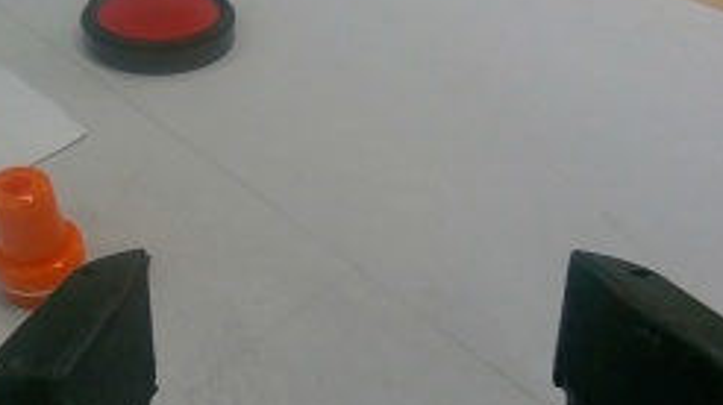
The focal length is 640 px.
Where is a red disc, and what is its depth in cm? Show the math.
Position in the image: (163, 13)
Opposite edges: (98, 13), (218, 13)
Size in the image = 218 - 98 = 120 px
Real size ≈ 5.4 cm
Distance = focal length * real size / size in the image = 640 * 5.4 / 120 = 28.8 cm
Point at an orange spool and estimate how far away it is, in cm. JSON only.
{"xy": [36, 247], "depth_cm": 17.5}
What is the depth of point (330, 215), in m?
0.22
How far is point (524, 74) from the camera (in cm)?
29.2
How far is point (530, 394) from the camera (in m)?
0.18
